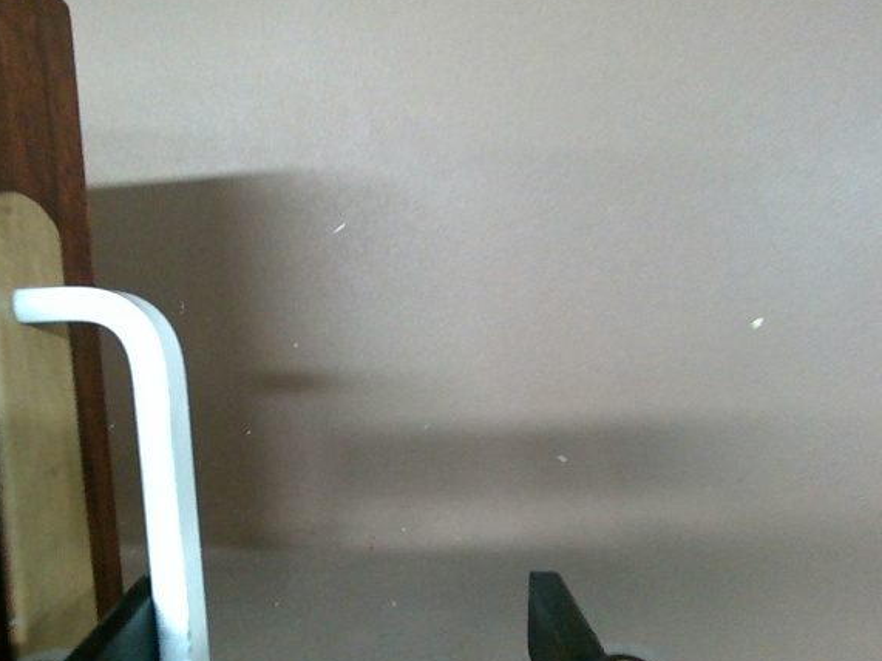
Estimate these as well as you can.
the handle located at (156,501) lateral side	Left
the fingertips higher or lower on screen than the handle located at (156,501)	Lower
